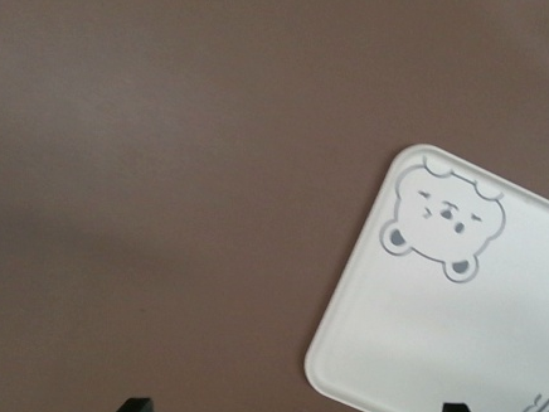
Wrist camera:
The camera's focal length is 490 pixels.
Find the distance between the spot at [494, 333] and the camera. Reply in plain English.
Answer: It's about 18.3 inches away.
For this image, determine the depth of the spot at [106, 212]. Reply in plain English.
Answer: About 19.4 inches.
Find the depth of the spot at [445, 67]. Reply in plain English.
Answer: About 18.6 inches.
does the camera sit more than 30 inches from the spot at [164, 344]
Answer: Nope
The spot at [58, 358] — depth? Reply in plain English.
Answer: 19.5 inches or so.
What's the z-distance of the spot at [382, 150] from the camera? Reply in plain English.
Answer: Roughly 18.7 inches from the viewpoint.
Estimate the distance from the camera to the spot at [283, 256]. Reply in plain English.
Answer: 19.0 inches, roughly.
